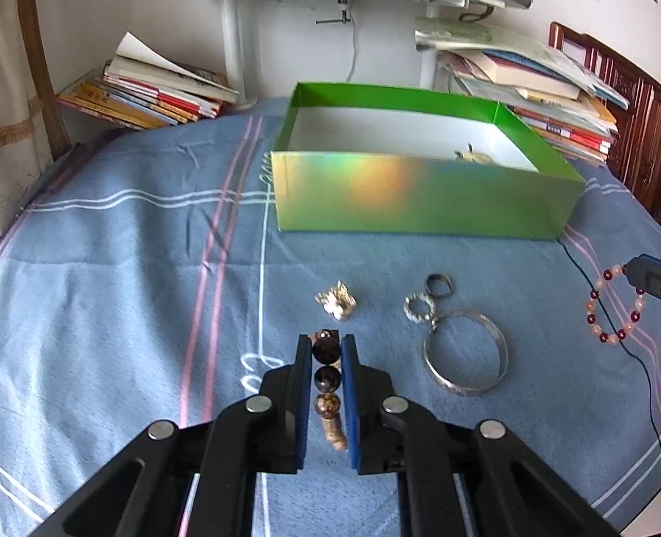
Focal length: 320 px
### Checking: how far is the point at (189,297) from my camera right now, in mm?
It's 214 millimeters away.

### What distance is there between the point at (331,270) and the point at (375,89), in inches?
My estimate is 10.1 inches.

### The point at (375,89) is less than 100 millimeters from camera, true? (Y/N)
N.

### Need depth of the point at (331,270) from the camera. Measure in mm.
235 millimeters.

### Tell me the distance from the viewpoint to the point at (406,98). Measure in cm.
35.5 centimeters, roughly.

